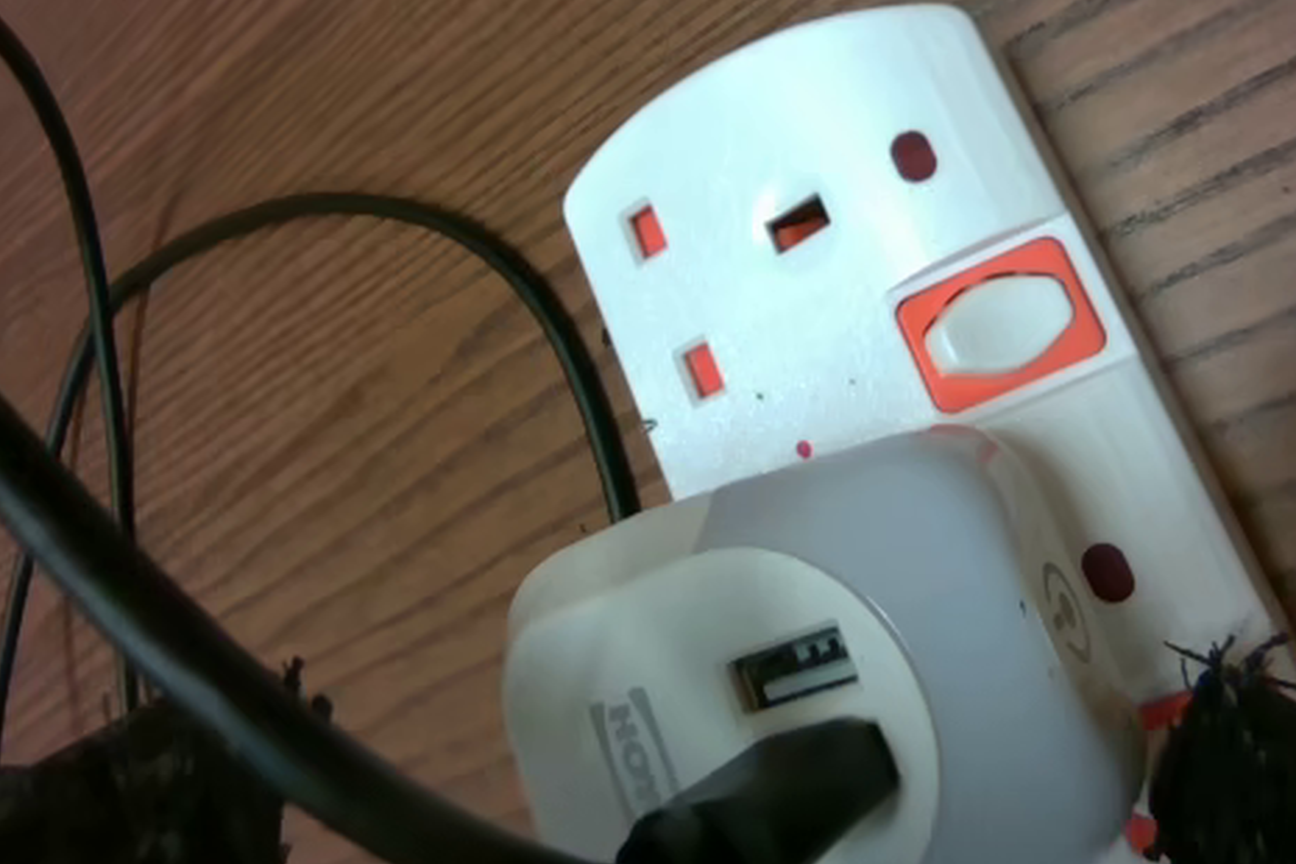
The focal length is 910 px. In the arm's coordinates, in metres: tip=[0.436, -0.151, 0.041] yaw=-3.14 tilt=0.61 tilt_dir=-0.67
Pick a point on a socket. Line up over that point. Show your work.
Socket: pixel (809, 163)
Going straight down, the gripper lands at: (742, 712)
Error right in the picture ≈ -0.007 m (measured in the arm's xy plane; from this camera angle, the point appears right of the landing spot)
Error up in the picture ≈ 0.062 m
Picture right, in the arm's axes = (cos(yaw), sin(yaw)) = (cos(-3.14), sin(-3.14)) = (-1.000, -0.002)
Picture up, in the arm's axes = (-sin(yaw), cos(yaw)) = (0.002, -1.000)
Move = error right × picture right + error up × picture up = -0.007 × (-1.000, -0.002) + 0.062 × (0.002, -1.000) = (0.007, -0.062) m
Target = tip + move = (0.436, -0.151) + (0.007, -0.062) = (0.443, -0.213) m
Distance to move = √(0.007² + (-0.062)²) = 0.062 m
Lined up already (within 0.02 m)? 0.062 ≥ 0.02, so no
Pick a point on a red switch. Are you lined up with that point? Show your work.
Red switch: pixel (993, 327)
Going straight down, the gripper lands at: (742, 712)
Error right in the picture ≈ 0.018 m
Error up in the picture ≈ 0.040 m
Picture right, in the arm's axes = (cos(yaw), sin(yaw)) = (cos(-3.14), sin(-3.14)) = (-1.000, -0.002)
Picture up, in the arm's axes = (-sin(yaw), cos(yaw)) = (0.002, -1.000)
Move = error right × picture right + error up × picture up = 0.018 × (-1.000, -0.002) + 0.040 × (0.002, -1.000) = (-0.018, -0.040) m
Target = tip + move = (0.436, -0.151) + (-0.018, -0.040) = (0.418, -0.191) m
Distance to move = √((-0.018)² + (-0.040)²) = 0.044 m
Lined up (within 0.02 m)? 0.044 ≥ 0.02, so no
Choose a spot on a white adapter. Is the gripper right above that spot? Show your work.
White adapter: pixel (781, 636)
Going straight down, the gripper lands at: (742, 712)
Error right in the picture ≈ 0.007 m
Error up in the picture ≈ 0.011 m
Picture right, in the arm's axes = (cos(yaw), sin(yaw)) = (cos(-3.14), sin(-3.14)) = (-1.000, -0.002)
Picture up, in the arm's axes = (-sin(yaw), cos(yaw)) = (0.002, -1.000)
Move = error right × picture right + error up × picture up = 0.007 × (-1.000, -0.002) + 0.011 × (0.002, -1.000) = (-0.007, -0.011) m
Target = tip + move = (0.436, -0.151) + (-0.007, -0.011) = (0.429, -0.162) m
Distance to move = √((-0.007)² + (-0.011)²) = 0.013 m
Lined up (within 0.02 m)? 0.013 < 0.02, so yes
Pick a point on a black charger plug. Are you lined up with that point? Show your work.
Black charger plug: pixel (767, 804)
Going straight down, the gripper lands at: (742, 712)
Error right in the picture ≈ 0.014 m
Error up in the picture ≈ 0.004 m
Picture right, in the arm's axes = (cos(yaw), sin(yaw)) = (cos(-3.14), sin(-3.14)) = (-1.000, -0.002)
Picture up, in the arm's axes = (-sin(yaw), cos(yaw)) = (0.002, -1.000)
Move = error right × picture right + error up × picture up = 0.014 × (-1.000, -0.002) + 0.004 × (0.002, -1.000) = (-0.014, -0.004) m
Target = tip + move = (0.436, -0.151) + (-0.014, -0.004) = (0.422, -0.155) m
Distance to move = √((-0.014)² + (-0.004)²) = 0.015 m
Lined up (within 0.02 m)? 0.015 < 0.02, so yes
